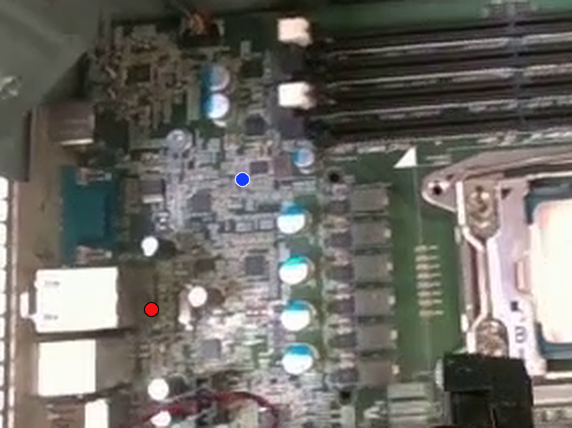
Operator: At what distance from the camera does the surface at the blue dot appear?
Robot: Approximately 25.9 centimeters
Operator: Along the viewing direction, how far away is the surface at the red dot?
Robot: Approximately 26.1 centimeters
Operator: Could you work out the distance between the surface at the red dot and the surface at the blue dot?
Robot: Approximately 4.9 centimeters
